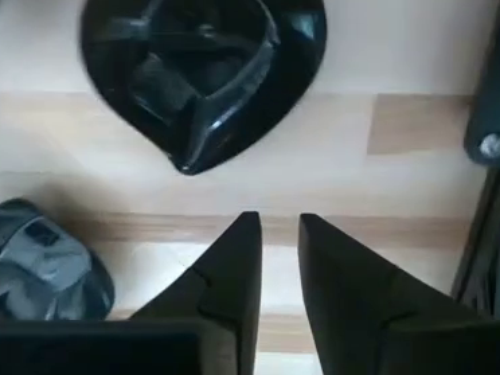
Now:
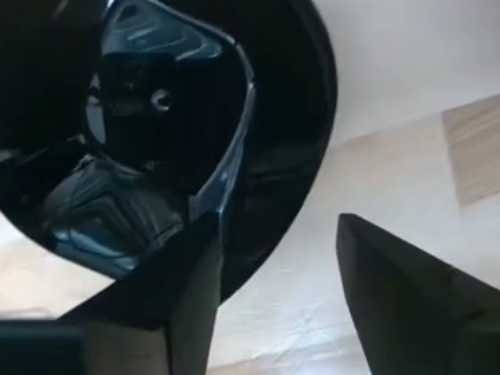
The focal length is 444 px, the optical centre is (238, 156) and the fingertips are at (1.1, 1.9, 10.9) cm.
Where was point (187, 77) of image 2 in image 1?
[228, 19]
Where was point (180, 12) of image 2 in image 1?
out of view
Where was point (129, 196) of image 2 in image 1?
[169, 82]
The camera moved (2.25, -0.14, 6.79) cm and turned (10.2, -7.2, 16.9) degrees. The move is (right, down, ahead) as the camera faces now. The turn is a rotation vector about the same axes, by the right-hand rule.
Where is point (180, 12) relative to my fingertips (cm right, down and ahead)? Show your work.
Match in image 1: out of view, so can't triangulate
Estimated depth ≈ 10.1 cm
Right of the camera = (x - centre x) * depth / focal length = (180 - 238) * 10.1 / 444 = -1.3 cm
Down from the camera = (y - centre y) * depth / focal length = (12 - 156) * 10.1 / 444 = -3.3 cm
From the fingertips = (right, down, depth) - fingertips = (-1.3, -3.3, 10.1) - (1.1, 1.9, 10.9) = (-2.4, -5.2, -0.8) cm
If I closed now, would that point be between the fingertips? no
